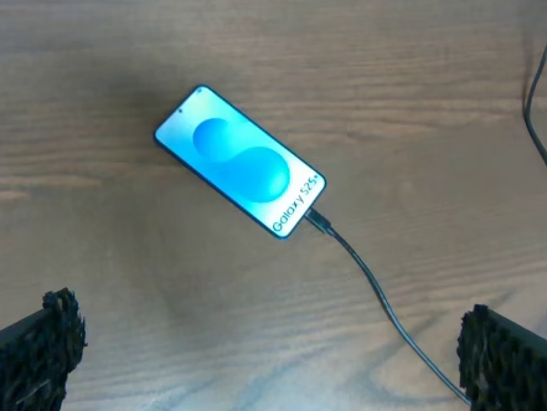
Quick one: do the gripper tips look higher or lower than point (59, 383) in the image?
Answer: higher
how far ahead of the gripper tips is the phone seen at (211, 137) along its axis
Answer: ~28.9 cm
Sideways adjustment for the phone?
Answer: 5.6 cm left
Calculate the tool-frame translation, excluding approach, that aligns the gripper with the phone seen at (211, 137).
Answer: 5.6 cm left, then 5.2 cm down
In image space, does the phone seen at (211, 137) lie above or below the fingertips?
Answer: above
